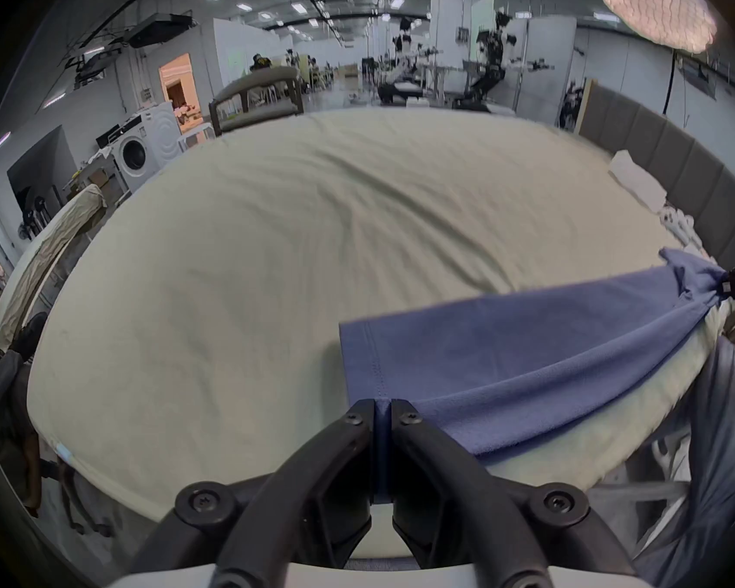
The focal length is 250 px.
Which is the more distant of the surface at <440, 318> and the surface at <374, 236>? The surface at <374, 236>
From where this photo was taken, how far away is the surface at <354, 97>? 372.5cm
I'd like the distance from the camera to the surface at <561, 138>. 66.7cm
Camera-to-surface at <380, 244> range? 25.3cm
